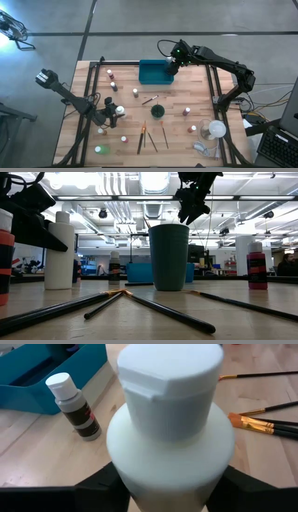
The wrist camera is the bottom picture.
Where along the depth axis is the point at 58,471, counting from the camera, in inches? The point at 58,471 sits about 8.1 inches away.
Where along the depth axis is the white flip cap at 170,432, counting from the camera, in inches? The white flip cap at 170,432 sits about 2.0 inches away.
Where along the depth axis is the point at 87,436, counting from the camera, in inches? The point at 87,436 sits about 8.9 inches away.
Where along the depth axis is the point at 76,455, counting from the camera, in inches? The point at 76,455 sits about 8.6 inches away.
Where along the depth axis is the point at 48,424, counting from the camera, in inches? The point at 48,424 sits about 10.6 inches away.
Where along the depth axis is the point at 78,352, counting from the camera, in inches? The point at 78,352 sits about 11.9 inches away.
